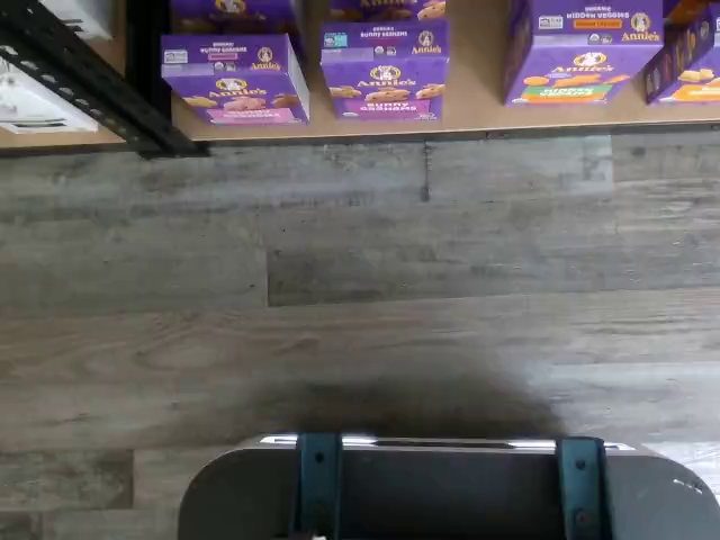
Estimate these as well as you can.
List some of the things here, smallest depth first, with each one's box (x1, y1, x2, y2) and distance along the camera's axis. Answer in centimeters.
- purple snack box: [505, 0, 664, 105], 73.6 cm
- purple snack box: [162, 35, 309, 125], 74.8 cm
- purple snack box: [321, 20, 449, 120], 75.4 cm
- purple snack box: [644, 3, 720, 105], 79.2 cm
- white box: [0, 60, 98, 134], 82.8 cm

